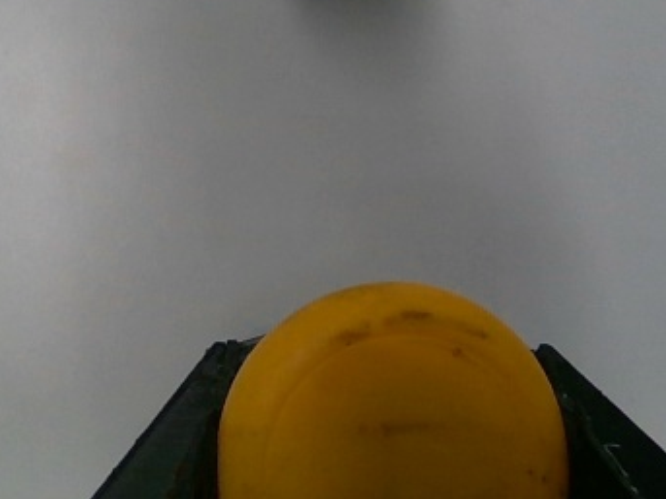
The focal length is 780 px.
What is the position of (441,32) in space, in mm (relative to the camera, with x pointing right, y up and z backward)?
(27, 55, -193)

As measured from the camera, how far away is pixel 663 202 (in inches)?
7.68

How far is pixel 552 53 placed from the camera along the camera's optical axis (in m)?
0.197

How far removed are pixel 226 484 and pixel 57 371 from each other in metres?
0.099

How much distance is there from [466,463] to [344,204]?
0.356 ft

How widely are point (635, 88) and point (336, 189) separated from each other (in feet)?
0.273

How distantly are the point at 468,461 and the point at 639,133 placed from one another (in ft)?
0.471

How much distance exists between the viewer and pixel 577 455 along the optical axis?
81 millimetres

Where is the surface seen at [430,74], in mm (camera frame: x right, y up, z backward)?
(24, 44, -191)

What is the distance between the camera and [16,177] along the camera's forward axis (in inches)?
6.75

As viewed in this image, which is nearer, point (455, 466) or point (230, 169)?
point (455, 466)

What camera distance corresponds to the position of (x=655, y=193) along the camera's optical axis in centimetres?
19.5

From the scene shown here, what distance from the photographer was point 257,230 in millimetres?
178

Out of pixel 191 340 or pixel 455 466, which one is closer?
pixel 455 466

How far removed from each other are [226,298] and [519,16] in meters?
0.104

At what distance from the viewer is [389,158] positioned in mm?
186

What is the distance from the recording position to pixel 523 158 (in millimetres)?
191

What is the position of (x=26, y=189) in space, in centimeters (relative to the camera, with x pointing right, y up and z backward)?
(-6.9, 1.4, -17.1)

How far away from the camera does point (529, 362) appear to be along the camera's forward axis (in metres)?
0.084

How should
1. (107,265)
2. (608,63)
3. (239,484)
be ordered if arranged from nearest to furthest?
(239,484) → (107,265) → (608,63)

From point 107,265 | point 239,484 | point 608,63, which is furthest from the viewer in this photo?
point 608,63

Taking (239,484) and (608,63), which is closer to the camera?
(239,484)

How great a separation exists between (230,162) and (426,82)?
5.3 centimetres
